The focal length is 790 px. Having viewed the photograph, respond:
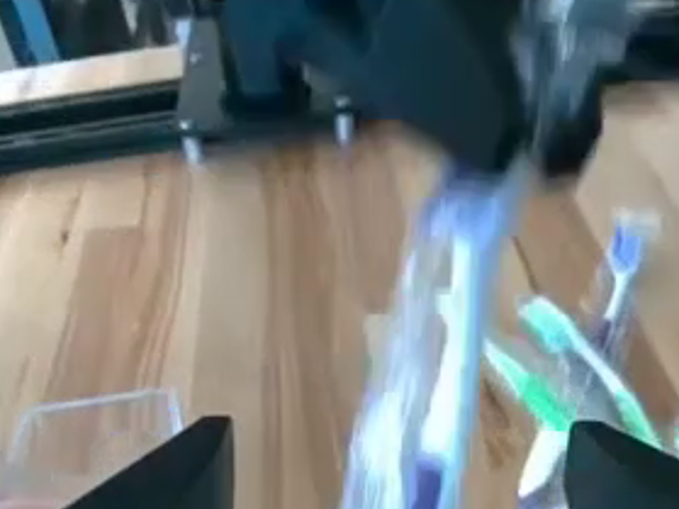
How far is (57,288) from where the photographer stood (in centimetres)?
46.2

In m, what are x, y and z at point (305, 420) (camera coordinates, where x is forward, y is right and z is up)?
(0.358, -0.016, -0.077)

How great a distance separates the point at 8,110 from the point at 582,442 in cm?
62.0

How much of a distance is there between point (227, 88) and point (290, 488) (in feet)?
1.138

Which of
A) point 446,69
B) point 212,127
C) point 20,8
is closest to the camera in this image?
point 446,69

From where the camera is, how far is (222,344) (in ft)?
1.333

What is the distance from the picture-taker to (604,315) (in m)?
0.389

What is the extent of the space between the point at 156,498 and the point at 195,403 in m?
0.305

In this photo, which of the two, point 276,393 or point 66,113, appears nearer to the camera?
point 276,393

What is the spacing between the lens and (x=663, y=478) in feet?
0.277

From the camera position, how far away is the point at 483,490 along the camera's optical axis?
0.316m

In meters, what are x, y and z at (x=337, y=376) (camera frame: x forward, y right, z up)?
(0.379, -0.001, -0.059)

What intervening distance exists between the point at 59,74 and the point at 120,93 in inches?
4.38

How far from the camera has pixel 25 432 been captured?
1.221 feet

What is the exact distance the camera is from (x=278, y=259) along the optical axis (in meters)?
0.459

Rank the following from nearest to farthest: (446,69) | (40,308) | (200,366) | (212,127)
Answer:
(446,69) < (200,366) < (40,308) < (212,127)

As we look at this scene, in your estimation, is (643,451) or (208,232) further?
(208,232)

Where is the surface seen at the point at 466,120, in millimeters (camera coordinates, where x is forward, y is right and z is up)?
(114, 18, 19)

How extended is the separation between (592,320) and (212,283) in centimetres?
20.6

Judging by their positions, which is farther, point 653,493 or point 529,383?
point 529,383

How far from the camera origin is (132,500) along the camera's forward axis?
0.253ft

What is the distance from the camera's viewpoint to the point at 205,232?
0.489 metres

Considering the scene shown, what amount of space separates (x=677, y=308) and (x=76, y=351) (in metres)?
0.308
